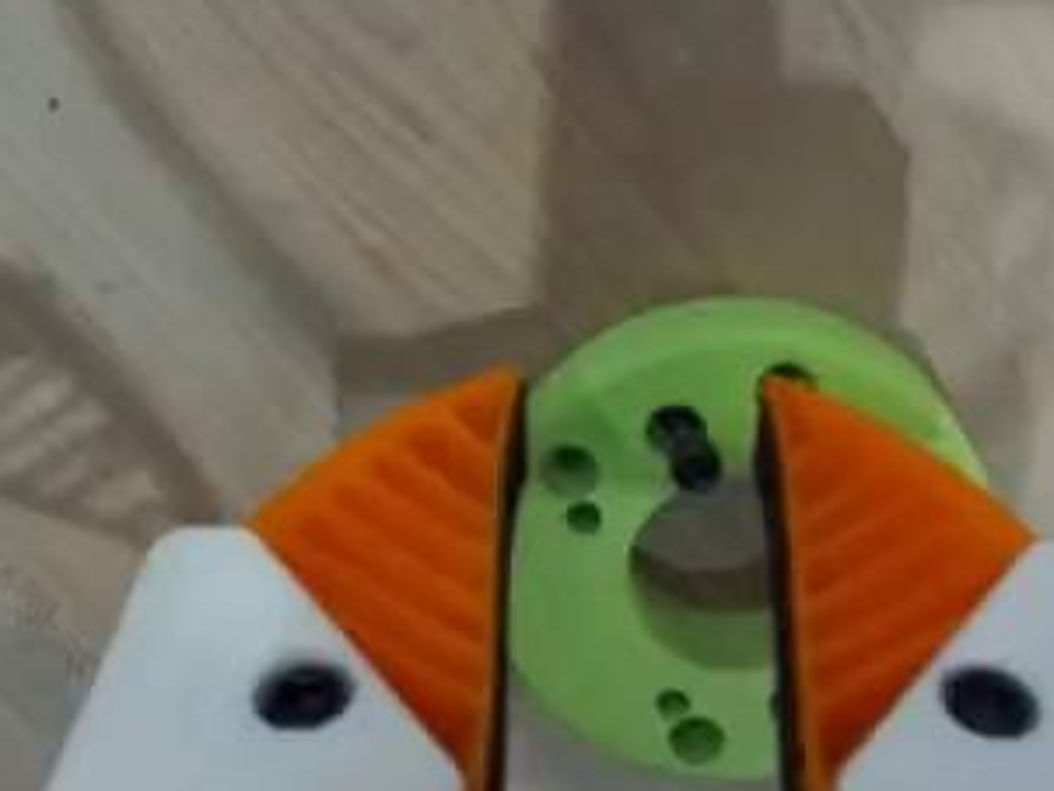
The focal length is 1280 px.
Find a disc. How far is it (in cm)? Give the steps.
Location: (639, 551)
Edges: (556, 713), (841, 318)
Size in pixels = sqrt((841 - 556)^2 + (713 - 318)^2) = 487 px
Physical size: about 8.8 cm
Distance from the camera = focal length * physical size / size in pixels = 1280 * 8.8 / 487 = 23.1 cm
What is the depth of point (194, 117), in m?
0.21
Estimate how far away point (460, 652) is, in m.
0.13
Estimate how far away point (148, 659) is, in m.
0.12
